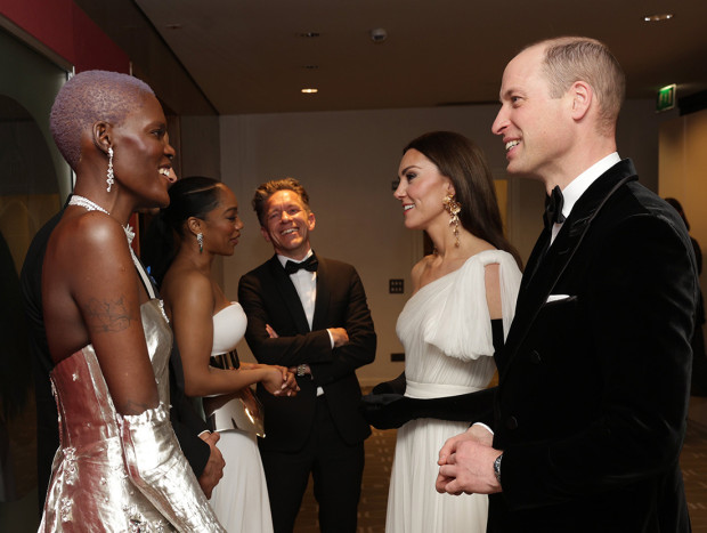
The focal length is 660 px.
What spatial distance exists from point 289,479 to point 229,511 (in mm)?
578

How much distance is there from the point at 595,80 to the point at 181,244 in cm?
171

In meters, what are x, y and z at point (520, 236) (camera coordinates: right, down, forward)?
(2.18, -0.39, 8.62)

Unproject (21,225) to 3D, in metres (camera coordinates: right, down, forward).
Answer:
(-1.12, -0.14, 2.23)

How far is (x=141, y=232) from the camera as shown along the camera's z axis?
165 inches

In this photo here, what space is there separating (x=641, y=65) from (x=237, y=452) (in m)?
5.92

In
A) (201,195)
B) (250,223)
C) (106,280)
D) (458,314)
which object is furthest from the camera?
(250,223)

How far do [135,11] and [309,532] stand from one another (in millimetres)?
3406

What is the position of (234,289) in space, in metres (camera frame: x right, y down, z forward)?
(-1.54, 0.30, 8.55)

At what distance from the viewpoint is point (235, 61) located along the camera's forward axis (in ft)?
19.4

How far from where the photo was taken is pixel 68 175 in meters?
2.64

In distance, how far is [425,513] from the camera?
7.36ft

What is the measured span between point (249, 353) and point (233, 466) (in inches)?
250

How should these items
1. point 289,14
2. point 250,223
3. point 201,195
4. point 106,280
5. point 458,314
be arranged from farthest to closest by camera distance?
point 250,223 → point 289,14 → point 201,195 → point 458,314 → point 106,280

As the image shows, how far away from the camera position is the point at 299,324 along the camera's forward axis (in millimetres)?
3162

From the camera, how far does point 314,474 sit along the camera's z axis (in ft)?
10.3

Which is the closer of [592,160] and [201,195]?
[592,160]

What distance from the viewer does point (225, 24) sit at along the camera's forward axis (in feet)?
15.9

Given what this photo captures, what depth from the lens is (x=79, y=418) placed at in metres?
1.35

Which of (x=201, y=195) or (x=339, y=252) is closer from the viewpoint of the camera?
(x=201, y=195)

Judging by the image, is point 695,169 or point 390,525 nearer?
point 390,525

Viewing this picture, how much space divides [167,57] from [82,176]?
420 cm

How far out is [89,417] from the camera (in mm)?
1338
